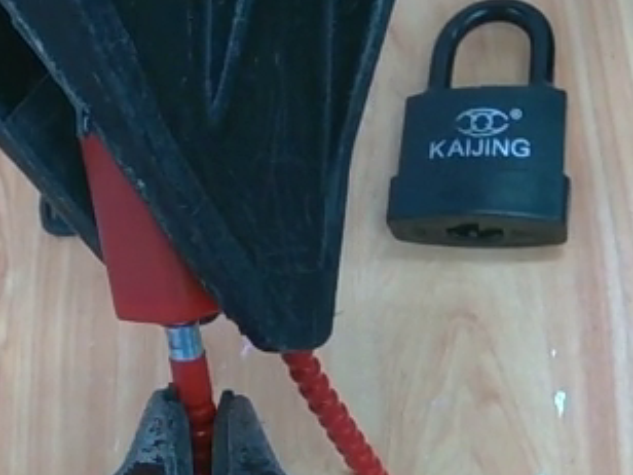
Query: Before I do anything, I need to know how wide the black padlock is. I need it in inches. A rough figure will do. Just the number.
Result: 2
Query: How far back from the lens is the black padlock? I need it in inches. A rough figure will do. Just the number.
Result: 11
